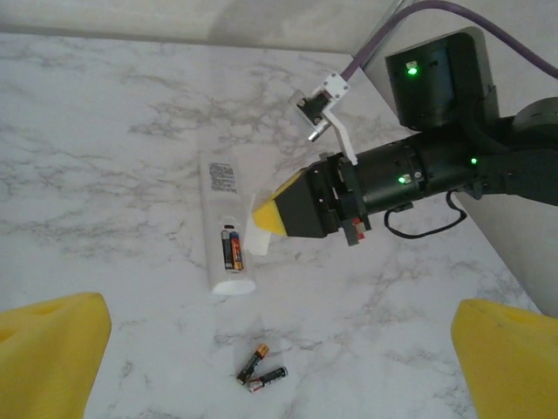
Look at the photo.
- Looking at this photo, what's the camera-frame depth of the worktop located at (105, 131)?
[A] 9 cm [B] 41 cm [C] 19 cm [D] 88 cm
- [B] 41 cm
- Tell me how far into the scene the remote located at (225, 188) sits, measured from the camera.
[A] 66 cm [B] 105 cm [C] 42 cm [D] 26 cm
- [C] 42 cm
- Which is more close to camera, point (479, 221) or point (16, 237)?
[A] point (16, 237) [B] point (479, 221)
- [A] point (16, 237)
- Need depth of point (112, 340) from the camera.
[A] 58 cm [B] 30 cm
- [B] 30 cm
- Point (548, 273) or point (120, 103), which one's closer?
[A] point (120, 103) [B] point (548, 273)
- [A] point (120, 103)
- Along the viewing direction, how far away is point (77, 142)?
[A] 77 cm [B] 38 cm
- [B] 38 cm
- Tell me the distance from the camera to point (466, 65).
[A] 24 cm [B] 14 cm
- [A] 24 cm
